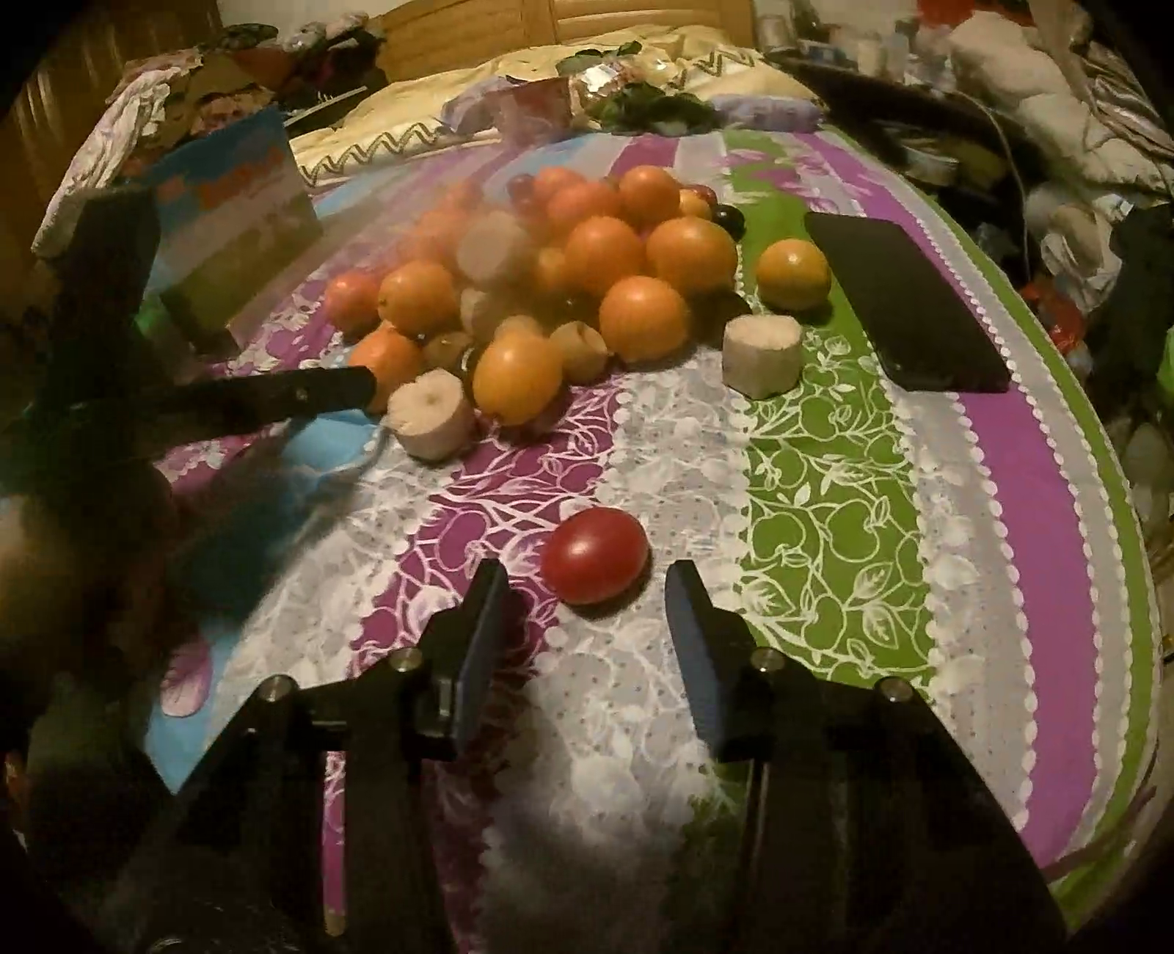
Cutting a taut straight cable from the camera to each object, which object, the black phone @ <907, 304> or the small red cherry tomato @ <596, 554>, gets the longer cable? -> The black phone.
If the small red cherry tomato @ <596, 554> were moved halfway toward the black phone @ <907, 304>, would it then be right of the black phone @ <907, 304> in the camera's view? -> No.
If this photo were mirrored left-to-right, would the small red cherry tomato @ <596, 554> then appear to the left of the black phone @ <907, 304>? -> No.
